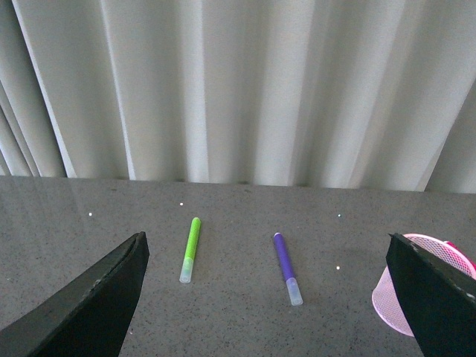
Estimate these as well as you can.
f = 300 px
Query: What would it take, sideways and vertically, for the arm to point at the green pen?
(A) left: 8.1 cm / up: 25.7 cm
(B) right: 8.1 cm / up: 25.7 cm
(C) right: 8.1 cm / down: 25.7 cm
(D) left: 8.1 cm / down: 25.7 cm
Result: (D)
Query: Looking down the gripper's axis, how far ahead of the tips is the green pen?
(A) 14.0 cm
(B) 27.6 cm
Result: (B)
